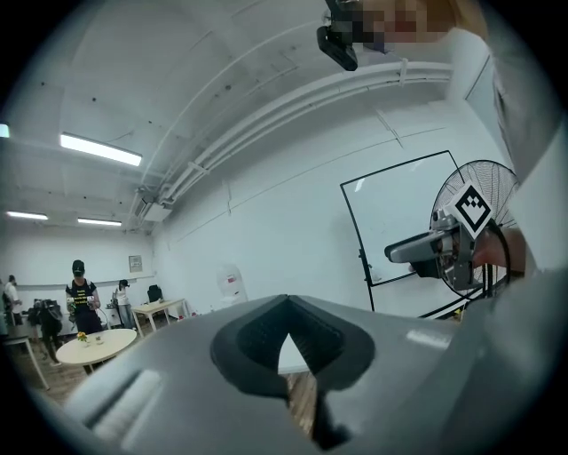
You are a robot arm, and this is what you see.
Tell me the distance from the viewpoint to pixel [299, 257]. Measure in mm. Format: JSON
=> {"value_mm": 1499}
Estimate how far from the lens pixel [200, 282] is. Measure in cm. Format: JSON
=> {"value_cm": 225.5}
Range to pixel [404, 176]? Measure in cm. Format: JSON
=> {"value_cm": 84.6}
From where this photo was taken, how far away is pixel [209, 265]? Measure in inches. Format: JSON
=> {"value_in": 84.4}
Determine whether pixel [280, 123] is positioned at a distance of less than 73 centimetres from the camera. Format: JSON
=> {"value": false}
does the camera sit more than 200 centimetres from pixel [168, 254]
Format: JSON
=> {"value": true}
